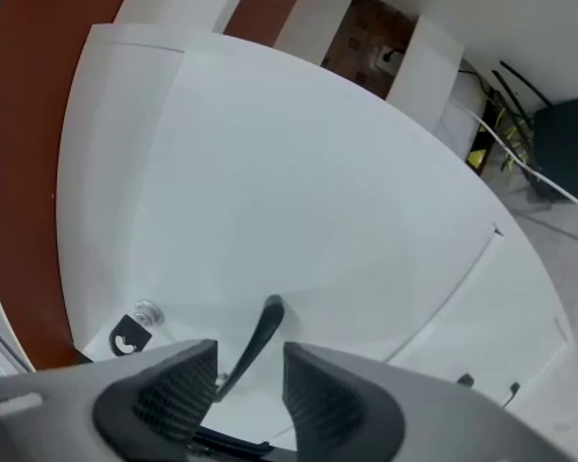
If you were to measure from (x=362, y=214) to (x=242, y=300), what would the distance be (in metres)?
0.077

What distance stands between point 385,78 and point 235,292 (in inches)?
29.15

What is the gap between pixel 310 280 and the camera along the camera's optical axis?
0.105 m

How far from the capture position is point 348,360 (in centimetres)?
8.0

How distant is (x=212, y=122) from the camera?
0.083 meters

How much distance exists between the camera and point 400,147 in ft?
0.283

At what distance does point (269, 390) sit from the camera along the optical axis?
134mm

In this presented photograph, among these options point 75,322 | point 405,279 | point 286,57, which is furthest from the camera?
point 75,322

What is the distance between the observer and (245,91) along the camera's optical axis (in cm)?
7.9

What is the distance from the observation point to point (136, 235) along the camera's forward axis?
100 mm

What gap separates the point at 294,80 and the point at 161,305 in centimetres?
14.7

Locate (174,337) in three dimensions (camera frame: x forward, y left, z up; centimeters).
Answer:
(12.2, 8.0, -7.8)

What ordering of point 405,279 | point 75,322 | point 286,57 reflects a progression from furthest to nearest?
point 75,322
point 405,279
point 286,57

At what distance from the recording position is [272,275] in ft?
0.342

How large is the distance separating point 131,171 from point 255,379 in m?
0.163

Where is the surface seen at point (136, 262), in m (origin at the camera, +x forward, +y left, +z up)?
(0.105, 0.095, -0.020)

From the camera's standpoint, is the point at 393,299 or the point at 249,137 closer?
the point at 249,137

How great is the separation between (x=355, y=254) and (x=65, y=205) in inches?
7.40

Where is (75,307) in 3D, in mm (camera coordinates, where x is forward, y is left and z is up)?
(121, 196, -72)

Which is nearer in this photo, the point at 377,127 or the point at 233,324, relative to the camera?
the point at 377,127

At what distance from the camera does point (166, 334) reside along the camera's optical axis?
121 millimetres

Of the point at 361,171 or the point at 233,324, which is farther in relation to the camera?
the point at 233,324

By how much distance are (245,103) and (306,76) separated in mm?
29
